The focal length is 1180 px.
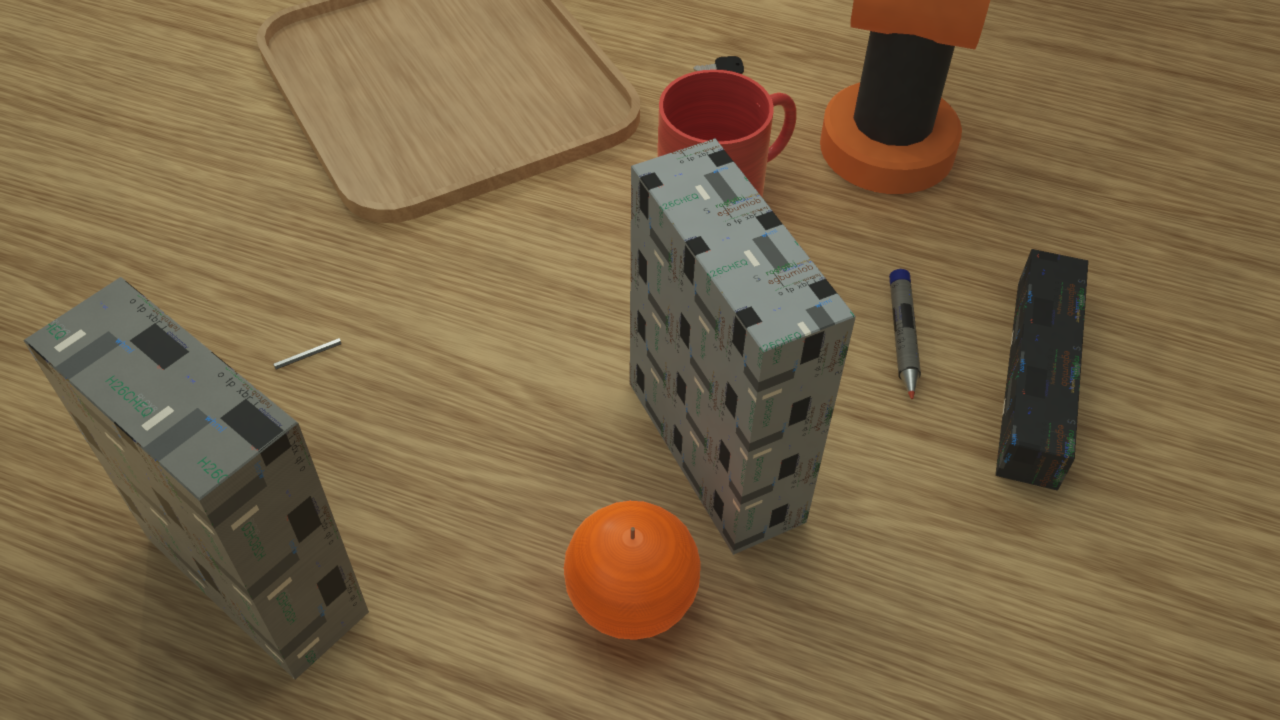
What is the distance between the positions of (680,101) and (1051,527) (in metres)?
0.43

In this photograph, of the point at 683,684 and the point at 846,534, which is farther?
the point at 846,534

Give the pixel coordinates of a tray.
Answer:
(443, 96)

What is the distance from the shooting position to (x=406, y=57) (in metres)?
1.09

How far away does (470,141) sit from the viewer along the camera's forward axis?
101.7cm

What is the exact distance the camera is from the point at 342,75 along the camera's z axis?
3.514 ft

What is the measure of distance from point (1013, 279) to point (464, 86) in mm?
507

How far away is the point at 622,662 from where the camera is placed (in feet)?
2.38

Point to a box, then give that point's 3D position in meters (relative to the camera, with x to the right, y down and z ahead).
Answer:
(1044,371), at (0.282, 0.008, 0.820)

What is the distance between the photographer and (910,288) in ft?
2.96

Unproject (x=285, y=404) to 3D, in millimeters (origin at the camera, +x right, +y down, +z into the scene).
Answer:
(-254, 32, 845)

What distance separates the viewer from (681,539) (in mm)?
704

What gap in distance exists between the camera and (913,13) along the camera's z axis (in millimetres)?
862

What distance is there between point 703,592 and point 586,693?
10.0 centimetres

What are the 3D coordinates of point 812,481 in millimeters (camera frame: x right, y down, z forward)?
(109, 77, 746)

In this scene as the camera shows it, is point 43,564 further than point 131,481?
Yes

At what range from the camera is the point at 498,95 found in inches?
41.57

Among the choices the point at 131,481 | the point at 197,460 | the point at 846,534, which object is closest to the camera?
the point at 197,460

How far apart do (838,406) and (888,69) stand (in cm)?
27.4
